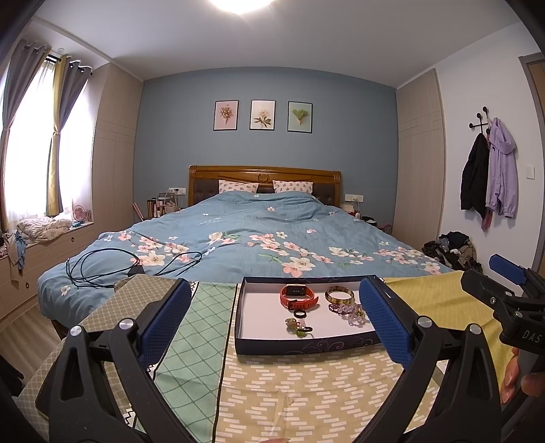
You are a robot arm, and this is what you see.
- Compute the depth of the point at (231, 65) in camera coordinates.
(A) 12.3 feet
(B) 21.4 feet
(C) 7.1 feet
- C
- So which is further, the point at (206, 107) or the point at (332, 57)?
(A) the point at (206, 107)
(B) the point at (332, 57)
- A
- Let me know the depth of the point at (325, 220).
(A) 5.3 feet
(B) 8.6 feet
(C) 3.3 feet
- A
